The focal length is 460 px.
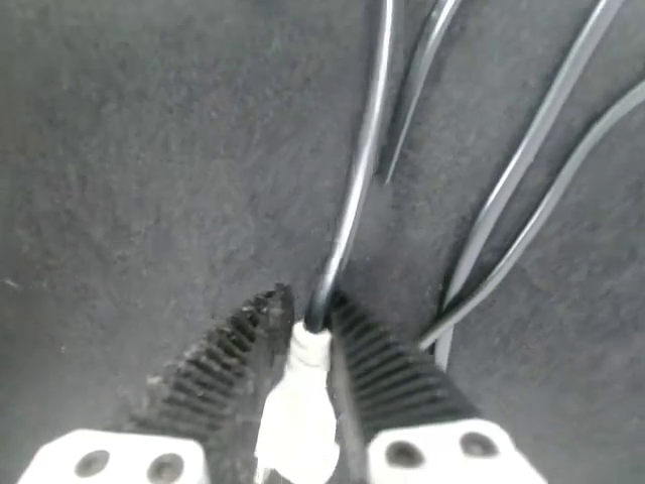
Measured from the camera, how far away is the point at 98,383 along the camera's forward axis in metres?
0.162

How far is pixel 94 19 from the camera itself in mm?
106

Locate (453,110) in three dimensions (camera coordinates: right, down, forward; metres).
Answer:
(0.033, -0.030, 0.112)

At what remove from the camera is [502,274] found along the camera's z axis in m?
0.133

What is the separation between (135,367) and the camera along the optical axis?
6.19 inches

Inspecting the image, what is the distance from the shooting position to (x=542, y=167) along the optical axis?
0.118 meters

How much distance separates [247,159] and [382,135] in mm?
36

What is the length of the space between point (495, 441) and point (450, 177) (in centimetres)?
6.7

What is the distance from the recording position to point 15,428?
17.5 cm

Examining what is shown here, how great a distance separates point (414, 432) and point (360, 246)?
0.062 meters

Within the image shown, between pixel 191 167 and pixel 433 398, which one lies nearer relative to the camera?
pixel 433 398

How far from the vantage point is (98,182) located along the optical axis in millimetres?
125

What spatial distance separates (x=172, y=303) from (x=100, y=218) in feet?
0.110

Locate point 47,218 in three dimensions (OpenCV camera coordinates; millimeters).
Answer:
(-77, -5, 132)

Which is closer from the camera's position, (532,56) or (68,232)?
(532,56)

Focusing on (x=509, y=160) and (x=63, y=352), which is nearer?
(x=509, y=160)

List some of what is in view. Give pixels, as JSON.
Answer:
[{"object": "white plug", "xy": [300, 403]}]

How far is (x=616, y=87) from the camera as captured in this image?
10.8 cm
